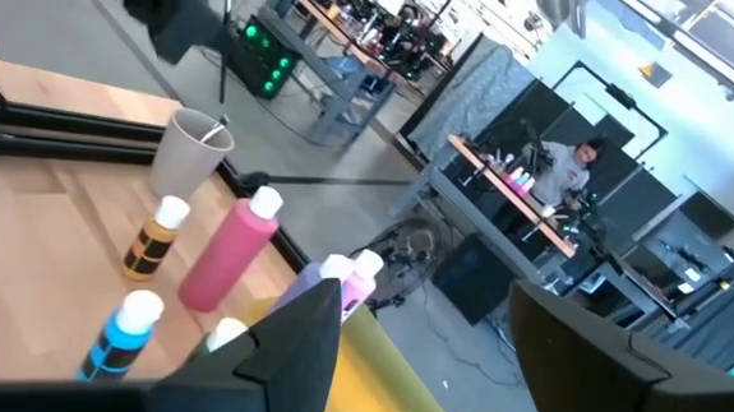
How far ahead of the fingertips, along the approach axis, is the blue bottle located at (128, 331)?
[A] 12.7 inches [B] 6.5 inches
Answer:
[B] 6.5 inches
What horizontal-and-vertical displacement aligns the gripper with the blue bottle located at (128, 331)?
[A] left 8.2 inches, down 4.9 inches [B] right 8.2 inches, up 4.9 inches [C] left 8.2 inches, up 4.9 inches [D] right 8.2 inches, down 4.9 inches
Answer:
[A] left 8.2 inches, down 4.9 inches
